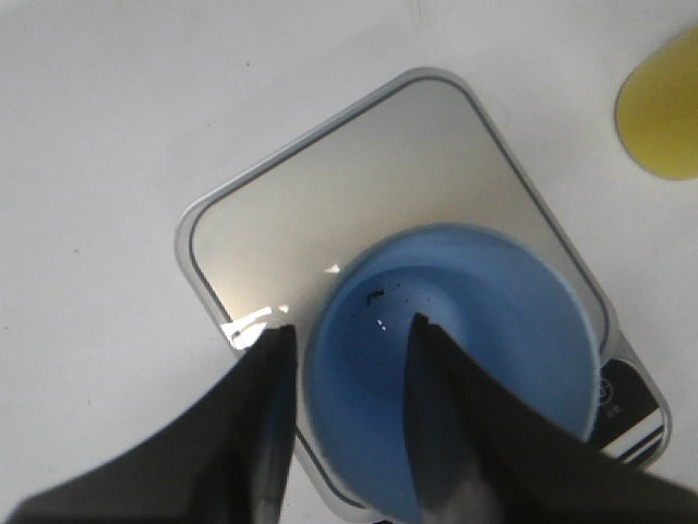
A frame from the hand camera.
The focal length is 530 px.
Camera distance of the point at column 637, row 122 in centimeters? 25.2
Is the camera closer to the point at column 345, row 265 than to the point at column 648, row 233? yep
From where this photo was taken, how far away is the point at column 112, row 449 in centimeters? 23.9
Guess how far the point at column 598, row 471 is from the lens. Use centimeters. 6.6
